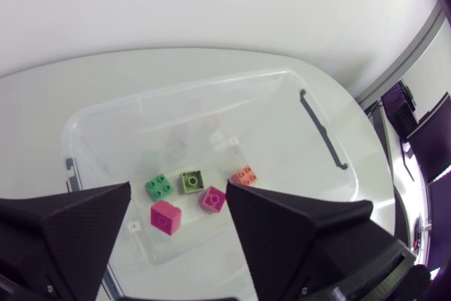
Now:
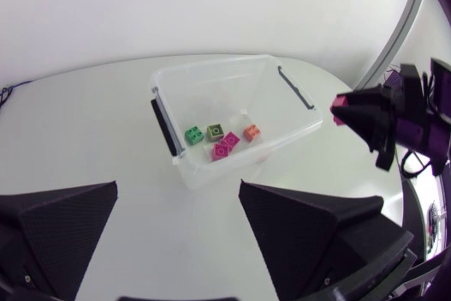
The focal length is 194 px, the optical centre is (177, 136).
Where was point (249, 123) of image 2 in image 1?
[241, 162]
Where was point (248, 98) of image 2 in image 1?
[245, 128]
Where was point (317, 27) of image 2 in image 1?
[327, 25]
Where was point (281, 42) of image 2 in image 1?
[283, 38]
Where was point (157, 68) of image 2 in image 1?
[115, 69]
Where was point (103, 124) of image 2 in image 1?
[36, 162]
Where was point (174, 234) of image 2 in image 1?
out of view
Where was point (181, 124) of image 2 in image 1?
[141, 172]
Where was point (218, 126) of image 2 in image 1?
[197, 174]
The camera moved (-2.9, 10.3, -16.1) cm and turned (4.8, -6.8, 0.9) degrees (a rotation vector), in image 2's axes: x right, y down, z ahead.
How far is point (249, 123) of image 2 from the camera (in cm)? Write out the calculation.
In image 1: (241, 162)
Lens distortion: small
Without the rotation = (241, 162) rotated by (-4.8, 6.8, -0.9) degrees = (269, 179)
Parallax in y = 179 - 123 = 56 px
Pixels from centre = 179 - 136 = 43 px
Depth = (focal length * move down - pixels from centre * move ahead) / parallax = (194 * 10.3 - 43 * (-16.1)) / 56 = (1998.2 - (-692.3)) / 56 = 2690.5 / 56 = 48.0 cm
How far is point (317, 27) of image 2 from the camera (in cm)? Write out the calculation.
In image 1: (327, 25)
Lens distortion: too large to triangulate
Depth by eye ≈ 56.9 cm
